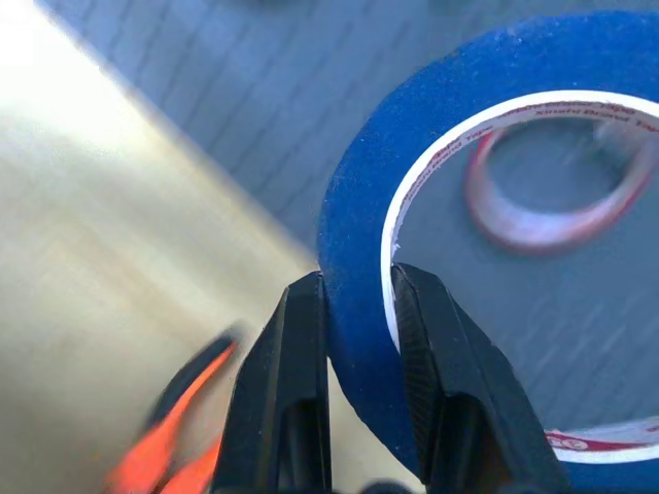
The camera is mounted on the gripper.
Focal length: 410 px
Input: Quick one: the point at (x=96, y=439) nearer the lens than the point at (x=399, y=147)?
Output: no
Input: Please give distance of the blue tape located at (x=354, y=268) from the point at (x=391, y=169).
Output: 1.0 inches
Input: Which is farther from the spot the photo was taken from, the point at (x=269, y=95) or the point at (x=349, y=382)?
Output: the point at (x=269, y=95)
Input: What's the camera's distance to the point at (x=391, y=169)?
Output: 3.8 inches
